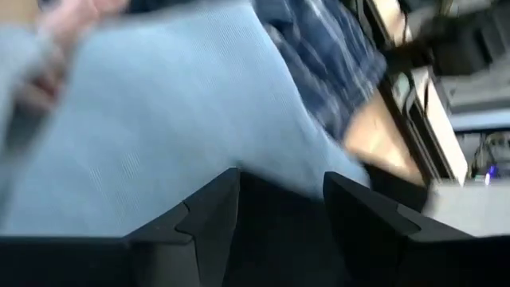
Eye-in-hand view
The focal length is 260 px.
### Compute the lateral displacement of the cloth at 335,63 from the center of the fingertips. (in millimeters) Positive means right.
71

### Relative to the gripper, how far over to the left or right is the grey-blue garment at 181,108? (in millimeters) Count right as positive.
-44

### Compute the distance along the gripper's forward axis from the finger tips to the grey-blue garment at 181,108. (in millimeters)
23

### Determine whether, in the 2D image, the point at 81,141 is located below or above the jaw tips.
above

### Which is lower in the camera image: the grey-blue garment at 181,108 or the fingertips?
the fingertips

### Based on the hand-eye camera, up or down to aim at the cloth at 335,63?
up

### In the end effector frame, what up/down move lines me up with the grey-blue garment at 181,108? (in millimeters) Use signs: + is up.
29

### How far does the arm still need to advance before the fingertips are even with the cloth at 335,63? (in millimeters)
173

